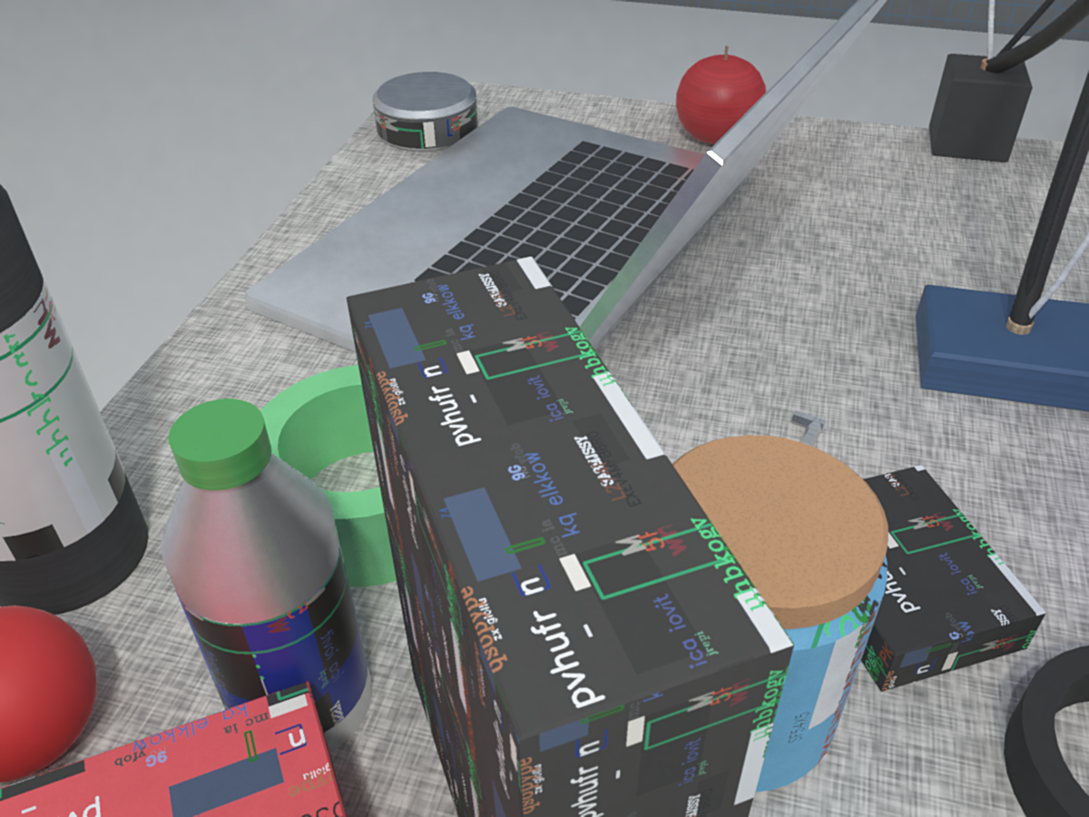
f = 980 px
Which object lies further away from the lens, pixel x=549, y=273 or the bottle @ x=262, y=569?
The farther one is pixel x=549, y=273.
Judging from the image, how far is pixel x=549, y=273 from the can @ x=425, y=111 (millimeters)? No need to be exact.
The distance is about 221 mm.
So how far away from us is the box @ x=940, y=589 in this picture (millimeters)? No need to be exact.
Somewhere near 424 mm.
